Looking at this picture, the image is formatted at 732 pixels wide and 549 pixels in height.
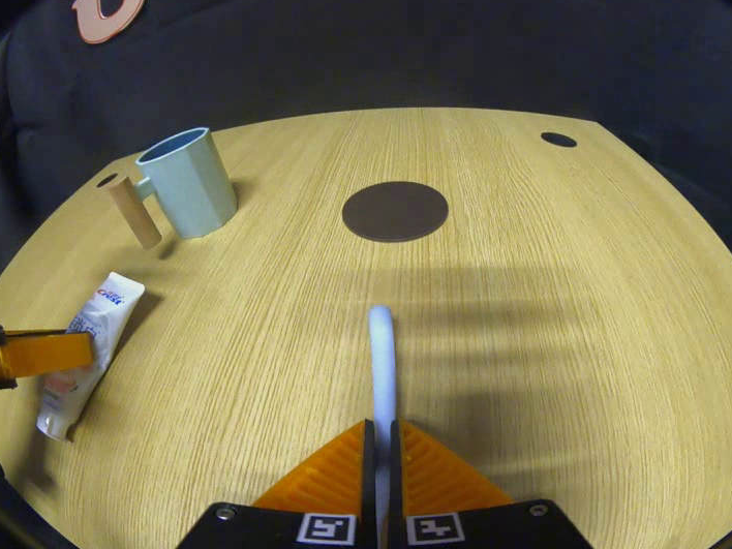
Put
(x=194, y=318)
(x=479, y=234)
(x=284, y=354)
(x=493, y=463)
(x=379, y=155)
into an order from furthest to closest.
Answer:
(x=379, y=155)
(x=479, y=234)
(x=194, y=318)
(x=284, y=354)
(x=493, y=463)

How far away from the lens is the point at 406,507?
0.075 metres

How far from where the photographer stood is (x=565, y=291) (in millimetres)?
185

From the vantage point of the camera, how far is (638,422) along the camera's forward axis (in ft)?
0.377

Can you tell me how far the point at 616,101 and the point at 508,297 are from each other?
0.468 m

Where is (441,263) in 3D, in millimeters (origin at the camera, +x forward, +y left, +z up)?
(215, -50, 9)

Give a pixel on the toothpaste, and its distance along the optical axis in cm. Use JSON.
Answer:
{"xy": [109, 309], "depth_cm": 18.5}

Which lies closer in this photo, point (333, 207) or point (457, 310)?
point (457, 310)

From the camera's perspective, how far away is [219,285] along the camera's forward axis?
0.226 meters

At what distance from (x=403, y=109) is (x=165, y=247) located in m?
0.403

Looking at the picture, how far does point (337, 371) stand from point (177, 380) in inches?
4.08

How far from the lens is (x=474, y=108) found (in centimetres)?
43.8

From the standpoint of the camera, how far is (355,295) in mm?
204

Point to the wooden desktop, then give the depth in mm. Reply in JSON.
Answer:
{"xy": [559, 317], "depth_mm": 172}

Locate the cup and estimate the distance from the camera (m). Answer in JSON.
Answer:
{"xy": [186, 183], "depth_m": 0.232}

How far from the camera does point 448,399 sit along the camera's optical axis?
0.489 ft

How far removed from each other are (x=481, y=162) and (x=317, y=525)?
34.5cm

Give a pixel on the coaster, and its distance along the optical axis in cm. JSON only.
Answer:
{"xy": [395, 210], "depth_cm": 26.1}

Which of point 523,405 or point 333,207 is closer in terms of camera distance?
point 523,405

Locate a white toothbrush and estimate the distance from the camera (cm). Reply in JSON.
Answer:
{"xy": [382, 360], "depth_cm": 15.3}

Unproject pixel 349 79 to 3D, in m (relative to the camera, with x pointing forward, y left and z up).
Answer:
(0.432, 0.028, 0.345)

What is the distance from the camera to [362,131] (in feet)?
1.303
